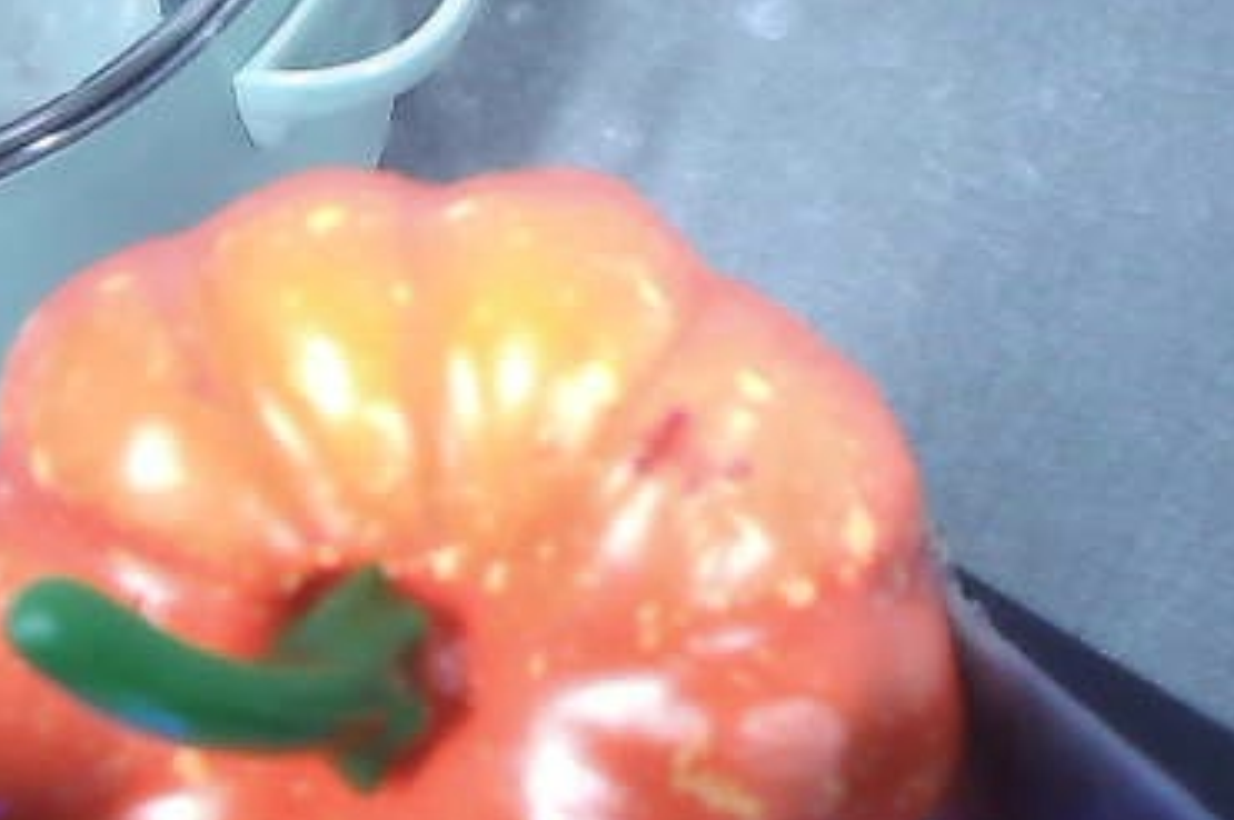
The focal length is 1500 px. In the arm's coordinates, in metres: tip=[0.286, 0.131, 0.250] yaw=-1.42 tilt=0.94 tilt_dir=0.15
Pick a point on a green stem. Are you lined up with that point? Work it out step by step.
Green stem: pixel (328, 691)
Spot straight below the gripper: (438, 592)
Gap right in the picture ≈ -0.007 m
Gap up in the picture ≈ -0.023 m
Picture right, in the arm's axes = (cos(yaw), sin(yaw)) = (cos(-1.42), sin(-1.42)) = (0.150, -0.989)
Picture up, in the arm's axes = (-sin(yaw), cos(yaw)) = (0.989, 0.150)
Move = gap right * picture right + gap up * picture up = -0.007 * (0.150, -0.989) + (-0.023) * (0.989, 0.150) = (-0.024, 0.003) m
New position = tip + move = (0.286, 0.131) + (-0.024, 0.003) = (0.262, 0.134) m
Length of the move = sqrt((-0.024)^2 + 0.003^2) = 0.024 m
Lined up (within 0.02 m)? 0.024 >= 0.02, so no
